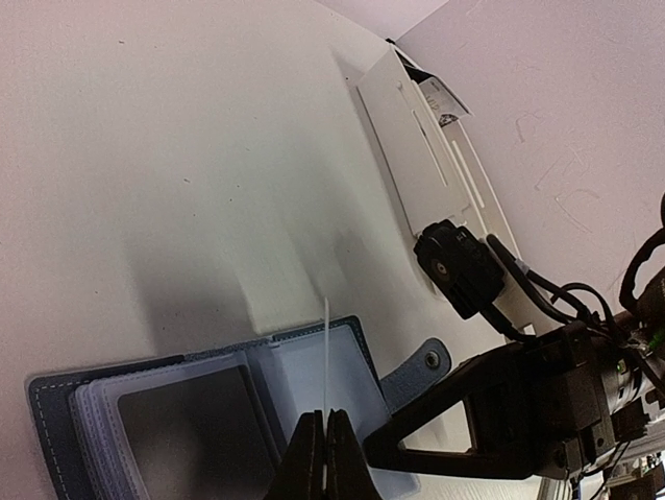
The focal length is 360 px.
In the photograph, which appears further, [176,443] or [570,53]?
[570,53]

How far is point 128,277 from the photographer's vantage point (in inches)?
4.73

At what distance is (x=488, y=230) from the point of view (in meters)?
0.319

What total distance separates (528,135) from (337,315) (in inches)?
22.82

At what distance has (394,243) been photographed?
273 millimetres

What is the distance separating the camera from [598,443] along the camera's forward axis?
0.107 metres

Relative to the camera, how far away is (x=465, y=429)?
240 millimetres

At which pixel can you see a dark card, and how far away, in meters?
(187, 418), 0.104 meters

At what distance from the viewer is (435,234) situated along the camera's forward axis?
186mm

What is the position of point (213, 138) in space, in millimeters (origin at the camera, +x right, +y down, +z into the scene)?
(-65, -61, 181)

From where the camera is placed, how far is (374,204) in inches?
10.82

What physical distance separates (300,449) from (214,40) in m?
0.260

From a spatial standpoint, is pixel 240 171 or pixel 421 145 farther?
pixel 421 145

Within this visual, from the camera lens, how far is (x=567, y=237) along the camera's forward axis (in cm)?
56.7

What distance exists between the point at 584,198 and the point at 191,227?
2.155ft

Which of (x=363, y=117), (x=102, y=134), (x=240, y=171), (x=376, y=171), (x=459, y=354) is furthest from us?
(x=363, y=117)

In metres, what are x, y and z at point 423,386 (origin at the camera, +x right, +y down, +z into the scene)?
(0.049, 0.072, 0.175)

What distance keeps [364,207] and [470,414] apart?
0.163m

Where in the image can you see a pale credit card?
(325, 350)
